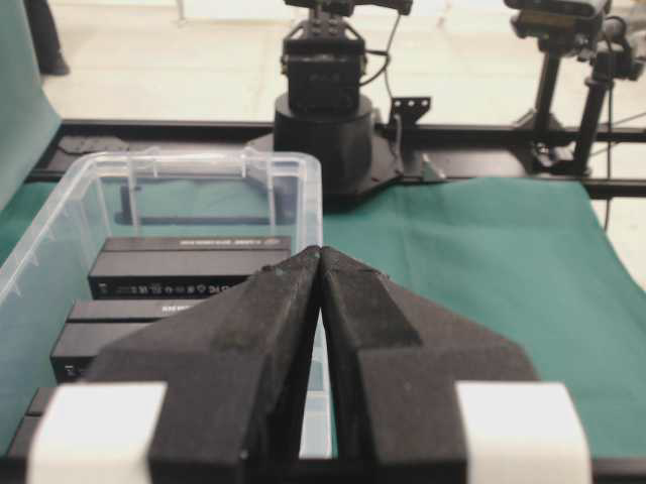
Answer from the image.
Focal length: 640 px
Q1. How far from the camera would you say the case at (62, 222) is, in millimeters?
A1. Its depth is about 435 mm.

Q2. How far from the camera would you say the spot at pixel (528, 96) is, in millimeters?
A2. Its depth is about 2531 mm.

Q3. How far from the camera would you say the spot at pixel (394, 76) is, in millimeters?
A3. Its depth is about 2683 mm.

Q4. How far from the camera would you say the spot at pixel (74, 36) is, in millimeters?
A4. Its depth is about 3128 mm.

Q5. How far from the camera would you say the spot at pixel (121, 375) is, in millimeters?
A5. Its depth is about 73 mm.

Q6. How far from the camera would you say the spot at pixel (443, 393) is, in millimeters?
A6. Its depth is about 70 mm.

